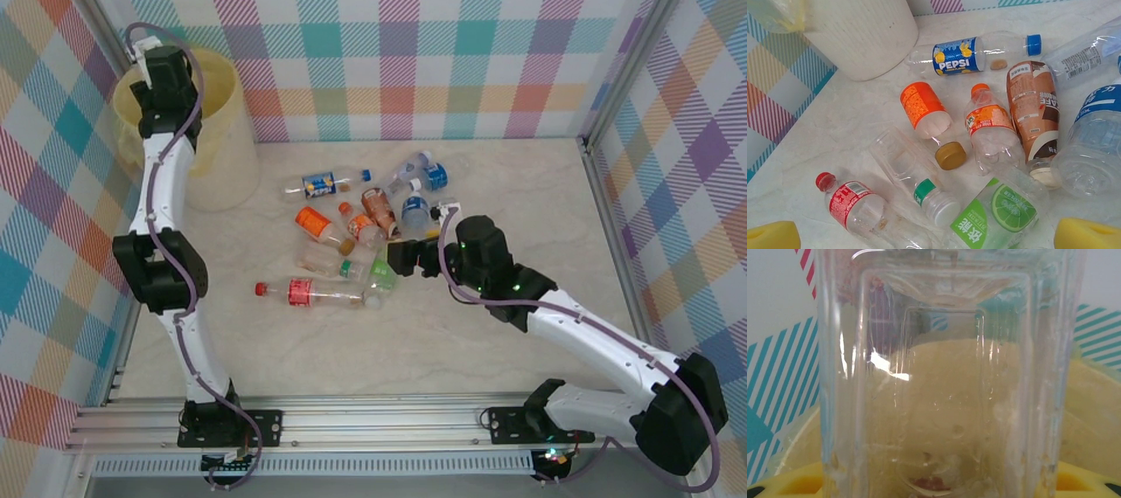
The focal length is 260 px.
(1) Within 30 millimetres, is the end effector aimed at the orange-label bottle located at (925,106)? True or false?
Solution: false
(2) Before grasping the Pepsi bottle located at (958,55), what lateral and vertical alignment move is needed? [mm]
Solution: right: 57 millimetres, then up: 4 millimetres
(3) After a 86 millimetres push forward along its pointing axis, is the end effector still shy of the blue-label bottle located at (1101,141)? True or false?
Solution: true
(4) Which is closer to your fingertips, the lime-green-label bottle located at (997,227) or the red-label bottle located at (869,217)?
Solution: the lime-green-label bottle
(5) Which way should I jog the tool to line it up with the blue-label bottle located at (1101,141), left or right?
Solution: right
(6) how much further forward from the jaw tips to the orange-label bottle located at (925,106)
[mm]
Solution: about 294 millimetres
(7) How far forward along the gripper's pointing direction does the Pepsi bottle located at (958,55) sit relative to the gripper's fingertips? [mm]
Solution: about 374 millimetres
